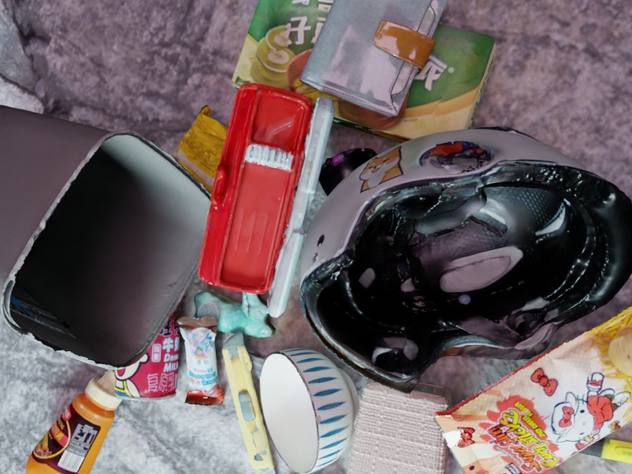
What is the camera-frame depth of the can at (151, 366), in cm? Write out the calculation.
Edge pixels: (172, 314), (172, 396)
Actual size parallel to the image plane ~ 8.6 cm
Apparent size = 396 - 314 = 82 px
Focal length ~ 740 px
Distance = focal length * actual size / apparent size = 740 * 8.6 / 82 = 77.6 cm
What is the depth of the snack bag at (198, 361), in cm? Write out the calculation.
Edge pixels: (196, 317), (204, 405)
Actual size parallel to the image plane ~ 9.2 cm
Apparent size = sqrt((204 - 196)**2 + (405 - 317)**2) = 88 px
Distance = focal length * actual size / apparent size = 740 * 9.2 / 88 = 77.4 cm
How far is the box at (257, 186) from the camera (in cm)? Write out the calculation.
Edge pixels: (288, 91), (237, 291)
Actual size parallel to the image plane ~ 19.0 cm
Apparent size = sqrt((288 - 237)**2 + (291 - 91)**2) = 206 px
Distance = focal length * actual size / apparent size = 740 * 19.0 / 206 = 68.3 cm
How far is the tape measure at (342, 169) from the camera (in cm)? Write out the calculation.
Edge pixels: (324, 192), (374, 150)
Actual size parallel to the image plane ~ 6.5 cm
Apparent size = sqrt((374 - 324)**2 + (192 - 150)**2) = 65 px
Distance = focal length * actual size / apparent size = 740 * 6.5 / 65 = 74.0 cm
